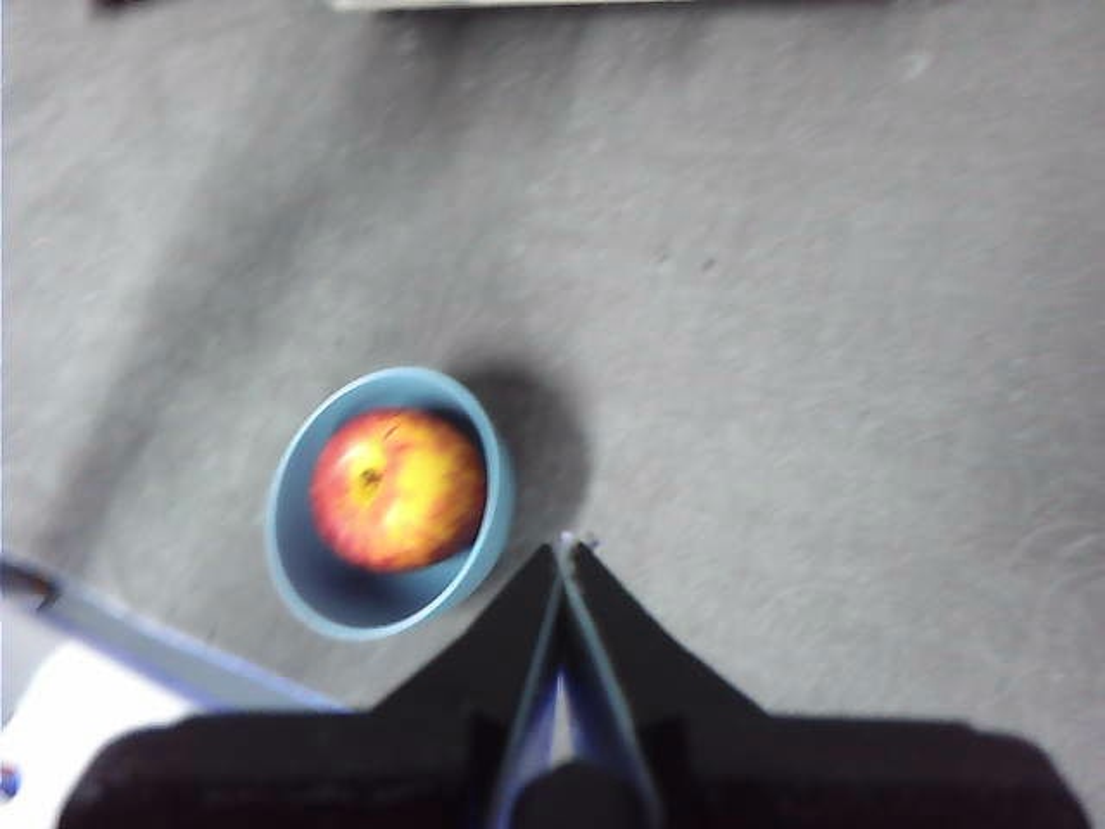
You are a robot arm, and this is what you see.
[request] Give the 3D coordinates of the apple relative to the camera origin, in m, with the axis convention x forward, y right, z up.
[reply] (0.337, -0.073, -0.031)
